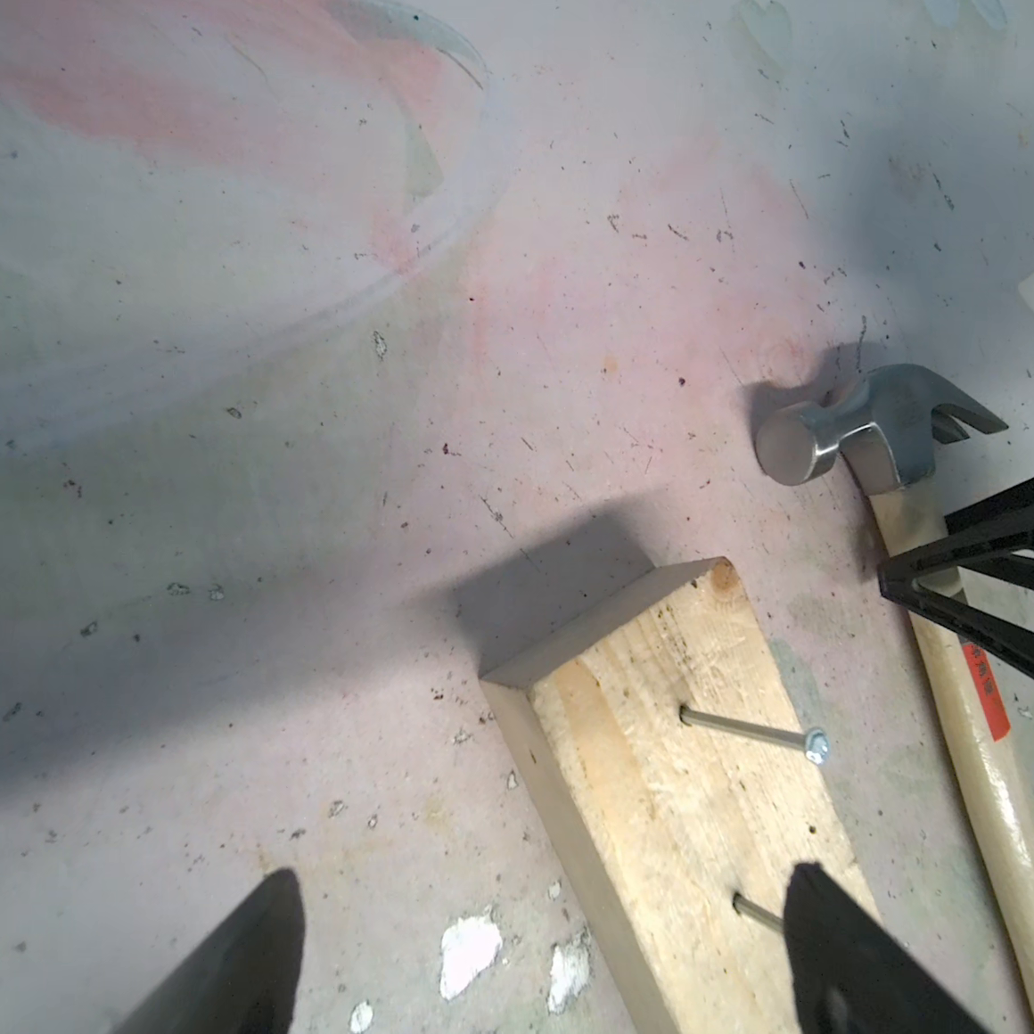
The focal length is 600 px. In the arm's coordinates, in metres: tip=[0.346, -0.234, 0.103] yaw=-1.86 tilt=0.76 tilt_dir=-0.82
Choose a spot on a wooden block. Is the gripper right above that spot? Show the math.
Wooden block: at (683, 813)
Spot straight below the gripper: (408, 772)
Error right in the image ≈ 0.069 m
Error up in the image ≈ -0.010 m
Image right, in the arm's axes = (cos(yaw), sin(yaw)) = (cos(-1.86), sin(-1.86)) = (-0.285, -0.958)
Image up, in the arm's axes = (-sin(yaw), cos(yaw)) = (0.958, -0.285)
Move = error right · image right + error up · image up = 0.069 · (-0.285, -0.958) + (-0.010) · (0.958, -0.285) = (-0.029, -0.063) m
Target = tip + move = (0.346, -0.234) + (-0.029, -0.063) = (0.317, -0.297) m
Distance to move = √((-0.029)² + (-0.063)²) = 0.069 m
Lined up (within 0.02 m)? 0.069 ≥ 0.02, so no
